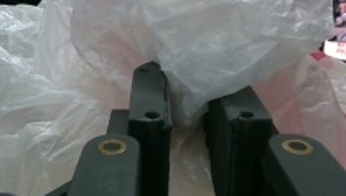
Q: From the camera, how far is the spot at pixel (127, 55)?
A. 14.3 cm B. 20.9 cm
A: A
Q: From the camera, how far is the spot at pixel (206, 106)?
A. 22.1 cm B. 11.1 cm
A: B
Q: From the camera, how far is the spot at pixel (101, 15)?
A. 13.6 cm B. 6.4 cm
A: A
